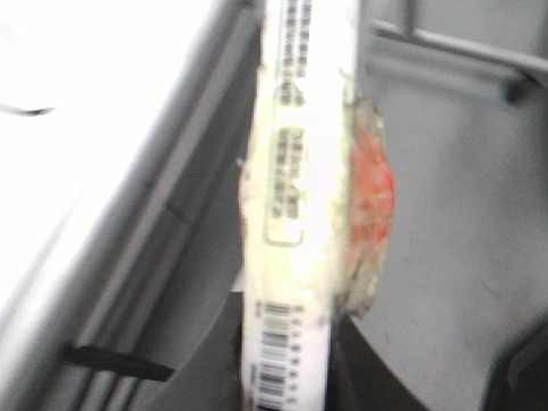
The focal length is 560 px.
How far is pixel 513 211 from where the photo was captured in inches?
41.96

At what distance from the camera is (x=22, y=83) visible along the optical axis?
0.258 metres

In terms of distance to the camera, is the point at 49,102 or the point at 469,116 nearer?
the point at 49,102

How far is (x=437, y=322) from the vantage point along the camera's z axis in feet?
3.352

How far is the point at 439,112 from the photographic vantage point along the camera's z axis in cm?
116.3

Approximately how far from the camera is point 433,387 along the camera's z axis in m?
0.984

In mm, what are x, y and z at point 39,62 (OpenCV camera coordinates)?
(-110, -67, 261)

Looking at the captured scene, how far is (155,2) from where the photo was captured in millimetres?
297

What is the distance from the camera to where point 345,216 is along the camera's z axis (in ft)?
0.282

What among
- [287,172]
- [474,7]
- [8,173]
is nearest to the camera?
[287,172]

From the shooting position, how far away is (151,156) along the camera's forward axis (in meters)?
0.318

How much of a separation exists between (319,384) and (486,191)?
108.5 centimetres

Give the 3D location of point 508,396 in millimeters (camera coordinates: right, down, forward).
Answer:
(344, 279, 837)

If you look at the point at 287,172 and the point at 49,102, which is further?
the point at 49,102

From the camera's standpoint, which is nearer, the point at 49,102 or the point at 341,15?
the point at 341,15

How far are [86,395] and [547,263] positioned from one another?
881mm

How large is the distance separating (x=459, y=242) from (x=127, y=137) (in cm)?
88.9

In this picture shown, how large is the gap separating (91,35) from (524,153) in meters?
1.013

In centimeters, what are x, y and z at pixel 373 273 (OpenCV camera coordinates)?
(1.8, 1.2, 10.3)

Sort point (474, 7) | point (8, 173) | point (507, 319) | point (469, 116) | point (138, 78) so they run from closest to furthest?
1. point (8, 173)
2. point (138, 78)
3. point (507, 319)
4. point (469, 116)
5. point (474, 7)

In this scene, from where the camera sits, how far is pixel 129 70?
29.1 cm

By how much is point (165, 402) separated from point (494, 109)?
1189mm

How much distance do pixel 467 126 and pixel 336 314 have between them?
113.4 cm
